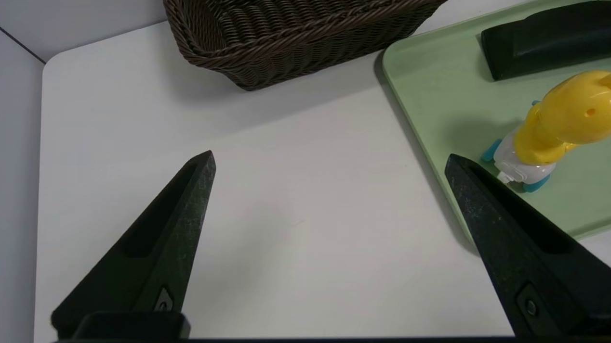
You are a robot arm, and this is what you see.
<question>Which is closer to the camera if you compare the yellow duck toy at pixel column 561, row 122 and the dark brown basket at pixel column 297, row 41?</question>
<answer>The yellow duck toy.</answer>
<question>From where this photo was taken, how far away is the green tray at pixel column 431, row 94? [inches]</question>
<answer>Roughly 14.0 in.</answer>
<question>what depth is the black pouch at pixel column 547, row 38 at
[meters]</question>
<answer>Roughly 0.323 m.</answer>
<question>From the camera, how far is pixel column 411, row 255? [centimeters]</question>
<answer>Roughly 29.4 cm.</answer>
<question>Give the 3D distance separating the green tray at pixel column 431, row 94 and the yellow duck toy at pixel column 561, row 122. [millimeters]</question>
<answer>Roughly 146 mm.</answer>
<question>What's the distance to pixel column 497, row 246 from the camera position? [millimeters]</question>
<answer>Roughly 89 mm.</answer>
